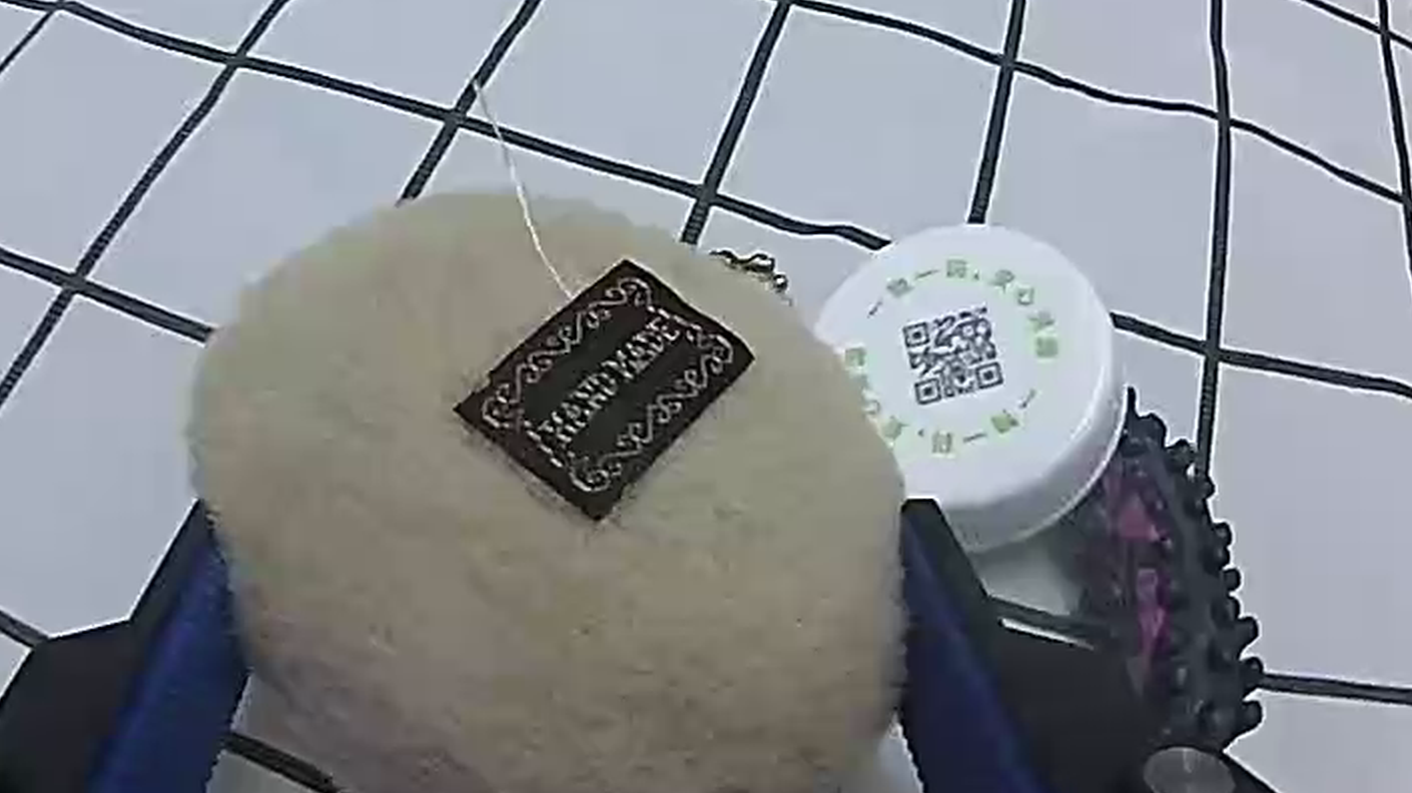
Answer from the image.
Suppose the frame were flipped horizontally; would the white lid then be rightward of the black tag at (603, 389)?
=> no
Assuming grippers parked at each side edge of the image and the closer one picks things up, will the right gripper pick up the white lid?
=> yes
